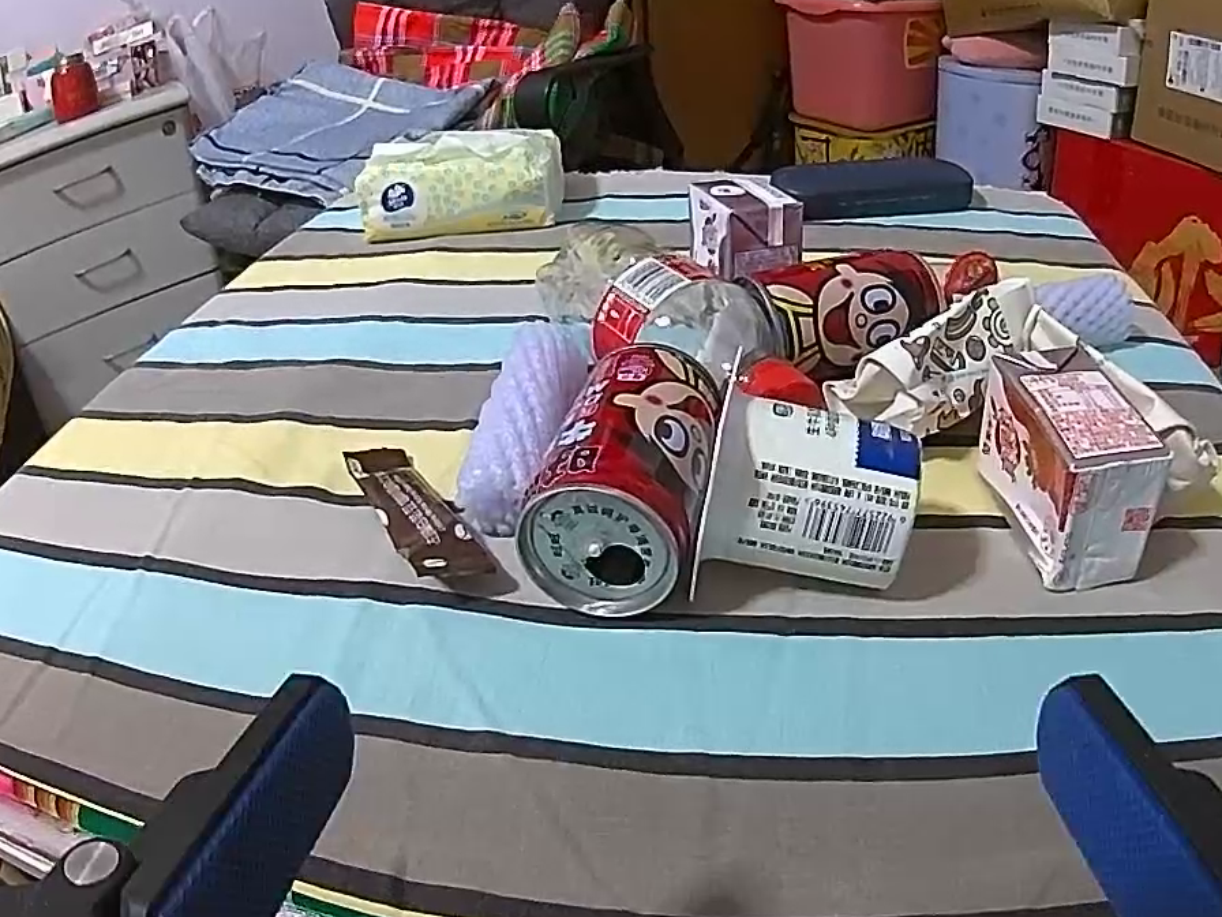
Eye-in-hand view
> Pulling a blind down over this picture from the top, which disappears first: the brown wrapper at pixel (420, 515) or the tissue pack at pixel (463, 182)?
the tissue pack
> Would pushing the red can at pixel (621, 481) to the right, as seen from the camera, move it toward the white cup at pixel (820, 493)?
yes
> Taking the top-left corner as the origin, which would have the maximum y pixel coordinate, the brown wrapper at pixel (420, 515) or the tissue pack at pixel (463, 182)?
the brown wrapper
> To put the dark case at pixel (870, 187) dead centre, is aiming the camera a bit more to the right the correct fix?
yes
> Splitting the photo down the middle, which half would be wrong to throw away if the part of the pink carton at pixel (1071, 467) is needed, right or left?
right
